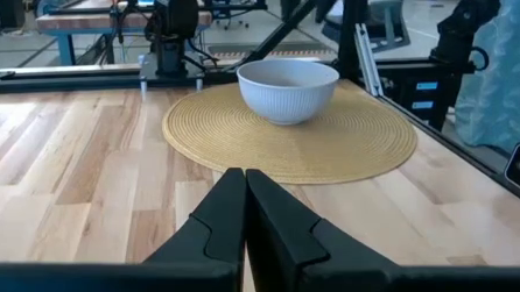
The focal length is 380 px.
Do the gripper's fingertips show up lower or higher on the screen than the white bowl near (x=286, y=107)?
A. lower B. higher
A.
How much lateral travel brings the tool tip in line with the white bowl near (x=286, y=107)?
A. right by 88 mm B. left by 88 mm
A.
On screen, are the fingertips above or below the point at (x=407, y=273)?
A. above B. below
A.
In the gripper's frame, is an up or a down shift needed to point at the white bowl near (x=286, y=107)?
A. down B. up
A.
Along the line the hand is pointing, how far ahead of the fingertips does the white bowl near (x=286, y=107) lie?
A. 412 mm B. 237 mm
A.
